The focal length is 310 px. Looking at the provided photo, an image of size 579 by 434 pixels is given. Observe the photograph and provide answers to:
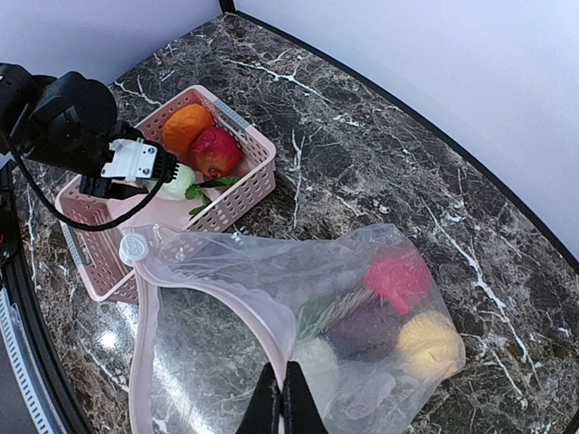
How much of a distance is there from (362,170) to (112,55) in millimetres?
643

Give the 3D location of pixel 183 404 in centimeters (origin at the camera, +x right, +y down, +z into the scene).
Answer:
(-11.8, 22.6, 31.5)

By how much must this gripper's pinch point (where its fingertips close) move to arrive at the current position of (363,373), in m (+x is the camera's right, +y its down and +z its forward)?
(0.084, 0.108, 0.189)

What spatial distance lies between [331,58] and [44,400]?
2.686 feet

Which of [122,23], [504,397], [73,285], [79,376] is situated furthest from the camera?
[122,23]

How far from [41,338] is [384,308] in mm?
527

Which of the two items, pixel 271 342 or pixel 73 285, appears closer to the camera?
pixel 271 342

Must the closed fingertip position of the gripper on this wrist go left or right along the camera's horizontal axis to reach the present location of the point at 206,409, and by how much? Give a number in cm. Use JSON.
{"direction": "left", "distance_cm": 8.9}

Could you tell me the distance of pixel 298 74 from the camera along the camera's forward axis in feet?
1.786

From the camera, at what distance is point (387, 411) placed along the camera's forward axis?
0.930 feet

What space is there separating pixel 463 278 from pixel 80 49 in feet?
2.849

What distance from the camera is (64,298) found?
41.0cm

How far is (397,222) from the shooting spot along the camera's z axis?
1.317 feet

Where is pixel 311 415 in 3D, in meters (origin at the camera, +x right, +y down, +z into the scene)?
(0.007, 0.048, 0.064)

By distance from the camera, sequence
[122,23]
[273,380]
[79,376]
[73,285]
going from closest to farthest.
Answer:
[273,380], [79,376], [73,285], [122,23]

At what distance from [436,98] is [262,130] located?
294mm

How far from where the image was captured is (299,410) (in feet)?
0.217

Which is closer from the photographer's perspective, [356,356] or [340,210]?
[356,356]

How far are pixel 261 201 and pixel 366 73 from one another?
329 mm

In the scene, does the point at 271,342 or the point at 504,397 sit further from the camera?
the point at 504,397

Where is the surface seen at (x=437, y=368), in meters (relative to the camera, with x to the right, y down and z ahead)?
(0.171, 0.165, 0.282)

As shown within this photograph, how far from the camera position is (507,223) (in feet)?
1.238

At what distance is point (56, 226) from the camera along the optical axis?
0.471 m

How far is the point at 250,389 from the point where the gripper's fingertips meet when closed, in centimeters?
27.7

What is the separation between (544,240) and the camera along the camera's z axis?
0.359 meters

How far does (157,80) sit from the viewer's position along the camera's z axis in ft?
1.968

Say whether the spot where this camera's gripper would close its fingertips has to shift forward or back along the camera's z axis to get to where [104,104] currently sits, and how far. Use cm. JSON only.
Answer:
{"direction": "forward", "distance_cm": 15.8}
